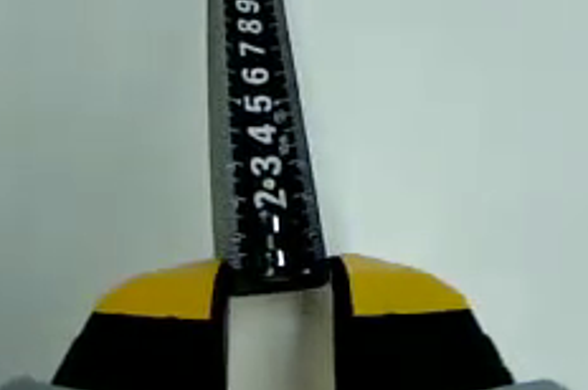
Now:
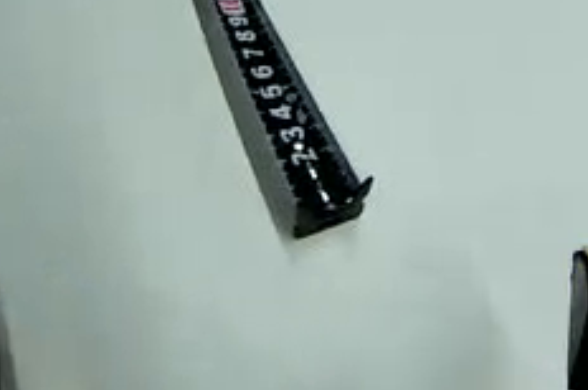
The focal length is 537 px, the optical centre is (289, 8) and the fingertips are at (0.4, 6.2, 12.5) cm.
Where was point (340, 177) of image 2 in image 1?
[305, 239]
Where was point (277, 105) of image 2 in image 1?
[259, 123]
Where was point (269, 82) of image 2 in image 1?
[260, 91]
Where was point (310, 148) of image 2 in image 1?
[282, 189]
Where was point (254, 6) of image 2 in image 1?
out of view
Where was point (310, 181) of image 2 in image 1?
[266, 235]
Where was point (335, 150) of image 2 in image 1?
[310, 201]
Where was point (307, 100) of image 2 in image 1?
[298, 126]
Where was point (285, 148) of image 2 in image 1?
[250, 182]
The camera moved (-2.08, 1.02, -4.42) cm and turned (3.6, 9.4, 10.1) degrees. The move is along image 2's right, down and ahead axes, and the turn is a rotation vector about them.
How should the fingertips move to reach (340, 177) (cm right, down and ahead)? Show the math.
Same point in image 1: (305, 239)
Lens distortion: significant, but it mostly cancels in the depth
Without the rotation = (305, 239) rotated by (-3.6, -9.4, -10.1) degrees = (261, 282)
Disparity in y = 282 - 177 = 105 px
Pixels from centre = 282 - 8 = 274 px
Depth = (focal length * move down - pixels from centre * move ahead) / disparity = (537 * 1.02 - 274 * (-4.42)) / 105 = (547.74 - (-1211.08)) / 105 = 1758.82 / 105 = 16.8 cm
Right of the camera ≈ 1.7 cm
Down from the camera ≈ 5.5 cm
Offset = (right, down, depth) - fingertips = (1.7, 5.5, 16.8) - (0.4, 6.2, 12.5) = (1.3, -0.7, 4.3) cm
Is that point where the fingertips would close? no
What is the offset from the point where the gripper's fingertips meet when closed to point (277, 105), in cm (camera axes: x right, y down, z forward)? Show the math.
Same point in image 1: (259, 123)
Lens distortion: small
Without the rotation = (259, 123) rotated by (-3.6, -9.4, -10.1) degrees = (193, 173)
Disparity in x = 193 - 277 = -84 px
Pixels from centre = 193 - 289 = -96 px
Depth = (focal length * move right - pixels from centre * move ahead) / disparity = (537 * (-2.08) - (-96) * (-4.42)) / (-84) = (-1116.96 - 424.32) / (-84) = -1541.28 / (-84) = 18.3 cm
Right of the camera = (x - centre x) * depth / focal length = (277 - 289) * 18.3 / 537 = -0.4 cm
Down from the camera = (y - centre y) * depth / focal length = (105 - 8) * 18.3 / 537 = 3.3 cm
Offset = (right, down, depth) - fingertips = (-0.4, 3.3, 18.3) - (0.4, 6.2, 12.5) = (-0.8, -2.9, 5.8) cm
Is that point where the fingertips would close? no
